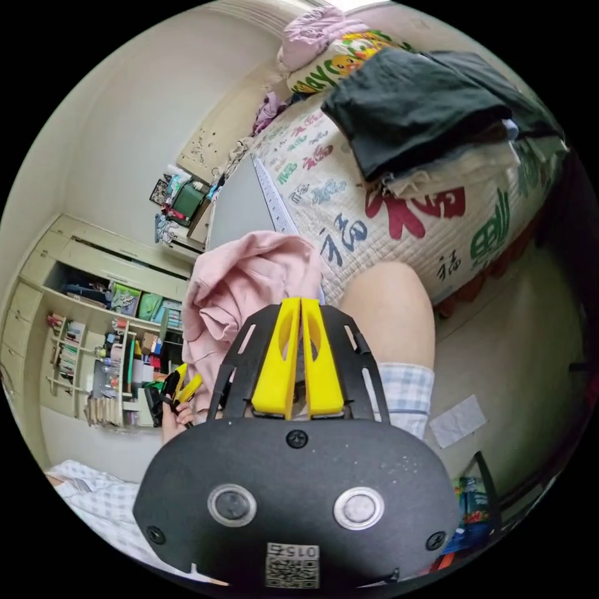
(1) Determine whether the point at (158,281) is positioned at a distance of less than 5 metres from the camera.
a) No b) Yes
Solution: b) Yes
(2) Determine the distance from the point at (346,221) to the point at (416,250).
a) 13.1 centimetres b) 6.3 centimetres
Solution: a) 13.1 centimetres
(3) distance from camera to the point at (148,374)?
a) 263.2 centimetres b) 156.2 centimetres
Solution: b) 156.2 centimetres
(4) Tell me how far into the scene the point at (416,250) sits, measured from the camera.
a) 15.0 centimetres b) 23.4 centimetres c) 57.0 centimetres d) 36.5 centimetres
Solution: b) 23.4 centimetres
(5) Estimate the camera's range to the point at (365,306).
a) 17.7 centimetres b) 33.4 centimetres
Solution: a) 17.7 centimetres
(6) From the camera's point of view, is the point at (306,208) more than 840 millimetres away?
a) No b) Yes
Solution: a) No
